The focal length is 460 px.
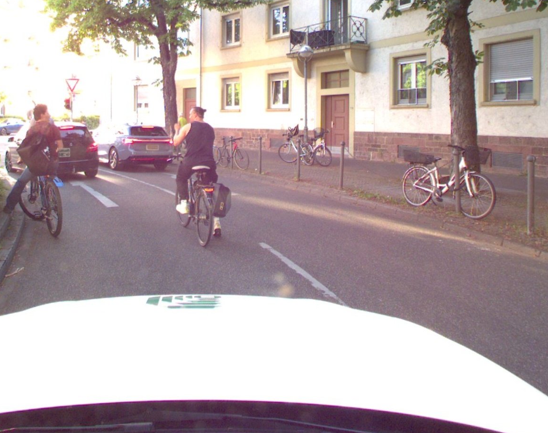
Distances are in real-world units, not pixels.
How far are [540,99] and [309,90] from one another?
8152mm

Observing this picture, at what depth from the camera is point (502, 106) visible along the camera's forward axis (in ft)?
42.4

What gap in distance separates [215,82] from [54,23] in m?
8.35

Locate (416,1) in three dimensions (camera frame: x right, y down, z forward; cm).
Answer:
(294, -446, 979)

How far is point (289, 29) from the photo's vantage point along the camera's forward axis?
18.6 meters

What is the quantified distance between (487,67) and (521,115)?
1535 millimetres

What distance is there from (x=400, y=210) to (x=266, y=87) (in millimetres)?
12915

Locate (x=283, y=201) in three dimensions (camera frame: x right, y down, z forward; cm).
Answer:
(12, -32, 926)

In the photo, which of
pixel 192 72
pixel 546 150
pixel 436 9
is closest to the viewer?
pixel 436 9

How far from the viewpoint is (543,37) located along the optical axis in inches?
463

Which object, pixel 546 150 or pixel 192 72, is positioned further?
pixel 192 72

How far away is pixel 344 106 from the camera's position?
17603mm

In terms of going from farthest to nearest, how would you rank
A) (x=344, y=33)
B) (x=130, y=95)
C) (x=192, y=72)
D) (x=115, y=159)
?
(x=130, y=95), (x=192, y=72), (x=344, y=33), (x=115, y=159)

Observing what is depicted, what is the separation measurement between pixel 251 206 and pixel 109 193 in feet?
10.3

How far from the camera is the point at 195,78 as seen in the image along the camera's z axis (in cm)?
2298

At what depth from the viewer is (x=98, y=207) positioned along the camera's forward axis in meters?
7.90

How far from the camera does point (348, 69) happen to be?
1680 cm

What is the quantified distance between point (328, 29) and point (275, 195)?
413 inches

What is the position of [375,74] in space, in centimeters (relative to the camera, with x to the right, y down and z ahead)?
(335, -478, 1604)

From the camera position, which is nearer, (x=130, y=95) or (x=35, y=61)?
(x=130, y=95)

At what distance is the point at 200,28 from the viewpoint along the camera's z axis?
2212 cm

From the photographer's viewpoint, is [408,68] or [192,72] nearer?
[408,68]

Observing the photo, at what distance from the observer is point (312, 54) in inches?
666
